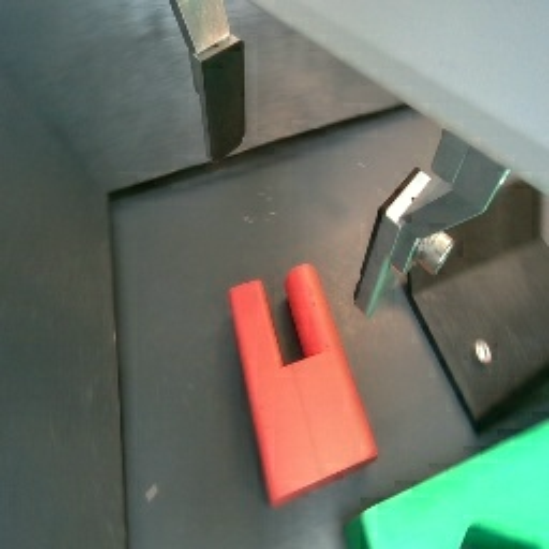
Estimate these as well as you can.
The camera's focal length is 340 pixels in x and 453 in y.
<question>I'd like to know the distance between the point at <63, 423> and the point at <449, 485>.
1. 19.1 cm
2. 10.6 cm
3. 5.9 cm</question>
<answer>1.</answer>
<question>Please report the distance between the lens and the point at <136, 230>.
1. 48.0 cm
2. 27.5 cm</question>
<answer>2.</answer>
<question>What's the distance to the point at <20, 318> from the camera position?
1. 2.7 cm
2. 5.1 cm
3. 18.2 cm
4. 9.7 cm</question>
<answer>3.</answer>
<question>Is the point at <350, 314> more distant from the camera than 10 cm?
1. No
2. Yes</question>
<answer>2.</answer>
<question>Figure out whether the point at <449, 485> or the point at <63, 423> is nearer the camera.
1. the point at <449, 485>
2. the point at <63, 423></question>
<answer>1.</answer>
<question>Compute the norm of the vector from the point at <20, 318> to the point at <500, 249>.
1. 62.6 cm
2. 32.1 cm</question>
<answer>2.</answer>
<question>How much more depth does the point at <500, 249> have than the point at <61, 513>?
1. 16.4 cm
2. 9.3 cm</question>
<answer>2.</answer>
